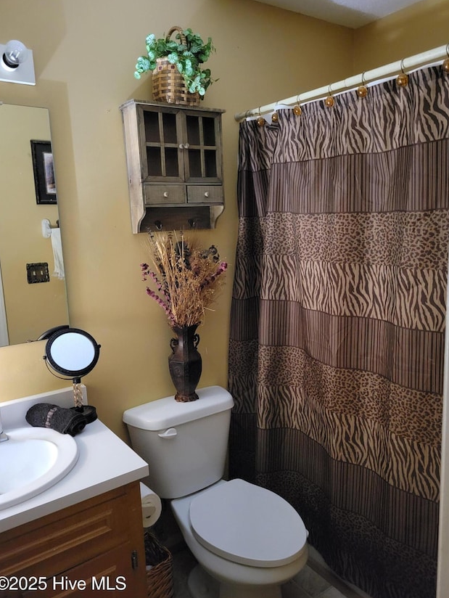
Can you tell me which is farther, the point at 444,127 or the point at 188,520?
the point at 188,520

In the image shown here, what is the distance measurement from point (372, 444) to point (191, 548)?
0.77m

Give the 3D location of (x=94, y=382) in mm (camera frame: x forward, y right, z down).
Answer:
(1815, -509, 329)

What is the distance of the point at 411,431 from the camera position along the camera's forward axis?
158 centimetres

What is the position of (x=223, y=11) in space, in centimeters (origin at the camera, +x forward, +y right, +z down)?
(196, -1, -121)

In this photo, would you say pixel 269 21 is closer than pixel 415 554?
No

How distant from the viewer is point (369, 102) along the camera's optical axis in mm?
1592

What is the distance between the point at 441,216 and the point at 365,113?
46 cm

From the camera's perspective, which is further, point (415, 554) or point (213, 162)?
point (213, 162)

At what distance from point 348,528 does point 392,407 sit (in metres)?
0.59

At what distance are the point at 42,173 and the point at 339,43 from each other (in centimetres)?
166

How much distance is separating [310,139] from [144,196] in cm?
67

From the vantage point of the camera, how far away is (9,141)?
5.02 ft

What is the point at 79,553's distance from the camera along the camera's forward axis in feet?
4.18

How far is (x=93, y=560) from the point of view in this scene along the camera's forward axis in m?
1.30

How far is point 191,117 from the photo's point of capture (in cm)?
183

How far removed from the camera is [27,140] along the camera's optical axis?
1.56 m

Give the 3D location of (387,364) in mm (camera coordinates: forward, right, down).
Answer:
(1655, 585, 235)

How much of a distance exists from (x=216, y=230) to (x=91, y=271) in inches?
23.7

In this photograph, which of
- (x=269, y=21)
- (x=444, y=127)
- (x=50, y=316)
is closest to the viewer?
(x=444, y=127)

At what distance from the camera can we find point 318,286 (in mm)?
1830

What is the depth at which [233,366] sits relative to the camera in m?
2.18

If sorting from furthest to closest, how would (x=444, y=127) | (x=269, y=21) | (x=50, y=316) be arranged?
(x=269, y=21) > (x=50, y=316) > (x=444, y=127)
